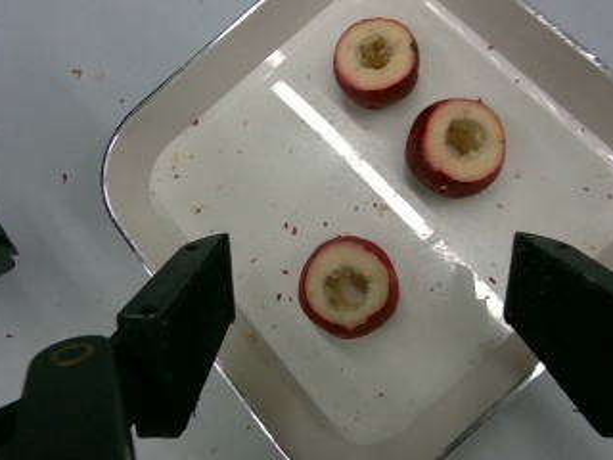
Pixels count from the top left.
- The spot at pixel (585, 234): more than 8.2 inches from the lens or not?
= no
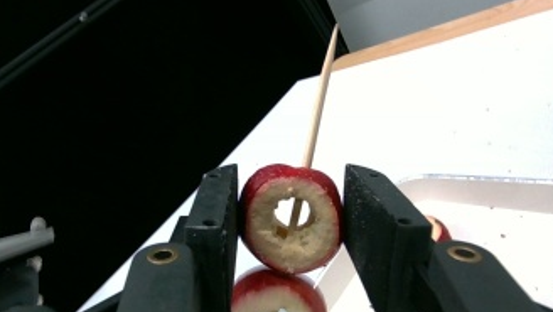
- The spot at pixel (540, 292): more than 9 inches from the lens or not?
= no
